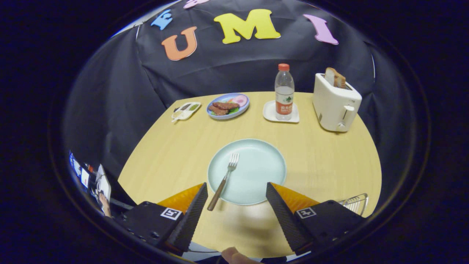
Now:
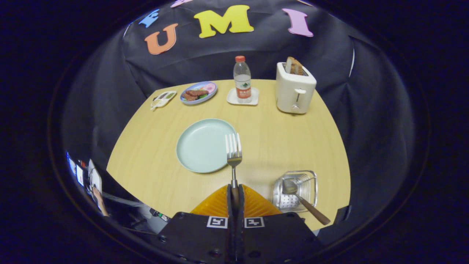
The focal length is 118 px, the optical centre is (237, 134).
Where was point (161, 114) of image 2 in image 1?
[184, 128]
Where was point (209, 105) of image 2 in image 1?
[242, 121]
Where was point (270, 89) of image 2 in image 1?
[307, 103]
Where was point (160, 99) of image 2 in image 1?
[182, 111]
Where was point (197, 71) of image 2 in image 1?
[223, 81]
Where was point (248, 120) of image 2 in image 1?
[293, 140]
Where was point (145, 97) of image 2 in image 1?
[164, 107]
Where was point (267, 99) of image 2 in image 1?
[307, 115]
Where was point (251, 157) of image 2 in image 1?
[299, 183]
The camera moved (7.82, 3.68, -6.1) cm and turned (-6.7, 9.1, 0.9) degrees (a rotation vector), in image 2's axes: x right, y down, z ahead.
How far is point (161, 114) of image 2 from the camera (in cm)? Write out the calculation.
Same point in image 1: (184, 128)
Lens distortion: too large to triangulate
Depth by eye ≈ 53.9 cm
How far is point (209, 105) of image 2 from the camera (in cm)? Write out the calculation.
Same point in image 1: (242, 121)
Lens distortion: too large to triangulate
Depth by eye ≈ 52.0 cm
